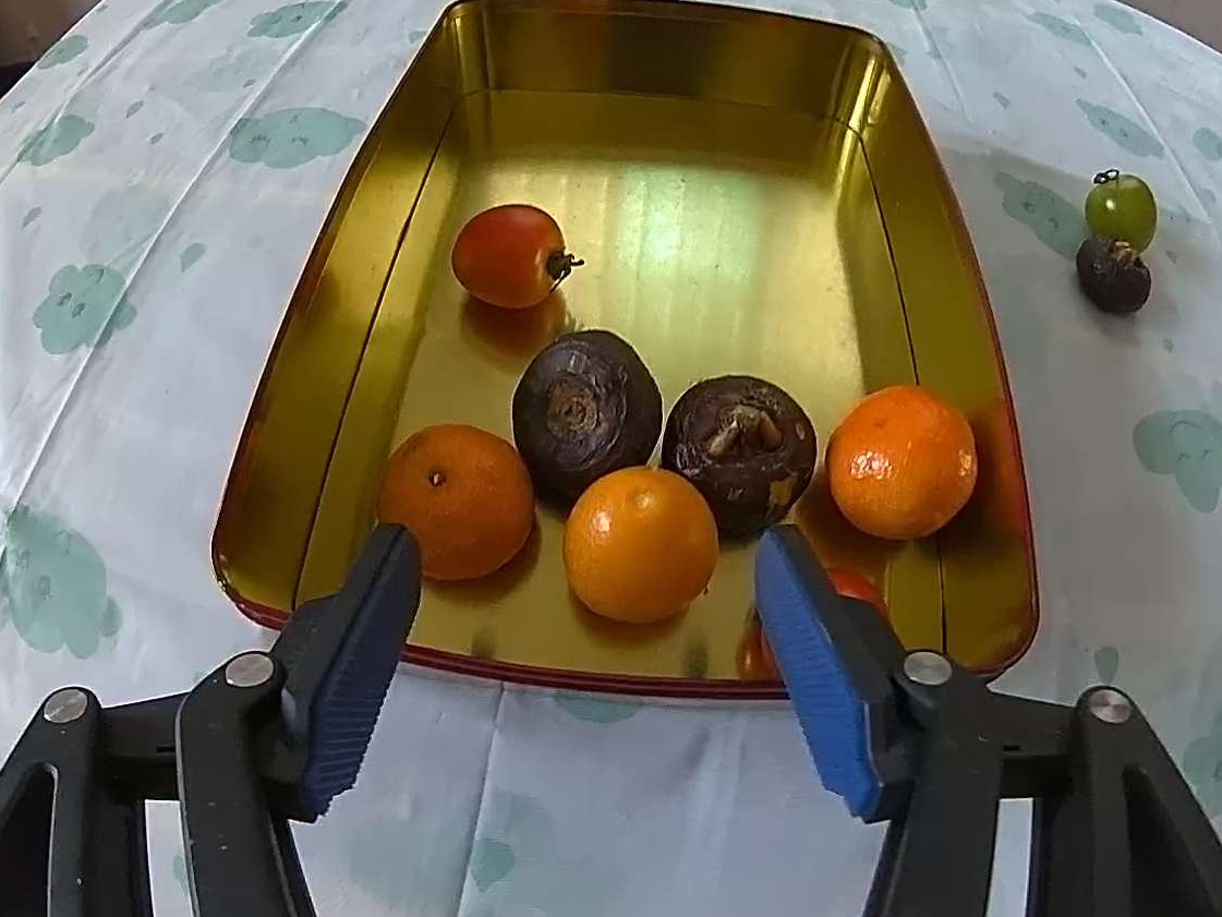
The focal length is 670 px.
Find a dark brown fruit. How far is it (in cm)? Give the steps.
Position in the image: (740, 437)
Opposite edges: (690, 388), (791, 505)
Apparent size = √((791 − 690)² + (505 − 388)²) = 155 px
Real size ≈ 3.8 cm
Depth = focal length × real size / apparent size = 670 × 3.8 / 155 = 16.4 cm
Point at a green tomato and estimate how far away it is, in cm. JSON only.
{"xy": [1122, 205], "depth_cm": 20.9}
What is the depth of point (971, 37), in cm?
32.2
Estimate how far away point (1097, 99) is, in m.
0.299
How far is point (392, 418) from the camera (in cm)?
18.5
